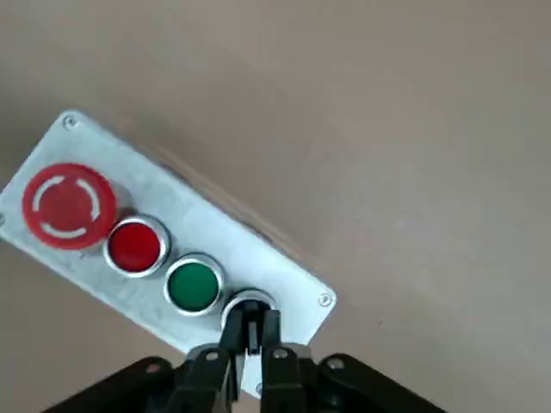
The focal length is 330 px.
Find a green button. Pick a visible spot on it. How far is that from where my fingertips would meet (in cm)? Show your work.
Where the fingertips would meet: pixel (258, 324), depth ≈ 15.6 cm
Green button: pixel (194, 287), depth ≈ 15.9 cm
Ahead = object depth - fingertip depth = 15.9 - 15.6 = 0.3 cm
Right of the fingertips ≈ -3.1 cm
Down from the fingertips ≈ -1.6 cm
Total distance = √(ahead² + right² + down²) = √(0.3² + (-3.1)² + (-1.6)²) = 3.5 cm
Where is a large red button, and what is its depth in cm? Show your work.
Location: (70, 201)
Opposite edges: (69, 163), (69, 249)
Apparent size = 249 - 163 = 86 px
Real size ≈ 3.8 cm
Depth = focal length × real size / apparent size = 330 × 3.8 / 86 = 14.6 cm
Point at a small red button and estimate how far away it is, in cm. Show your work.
Location: (134, 245)
Opposite edges: (123, 225), (145, 269)
Apparent size = √((145 - 123)² + (269 - 225)²) = 49 px
Real size ≈ 2.3 cm
Depth = focal length × real size / apparent size = 330 × 2.3 / 49 = 15.5 cm
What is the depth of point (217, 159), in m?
0.23
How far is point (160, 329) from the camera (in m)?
0.17
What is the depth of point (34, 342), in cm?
23.2
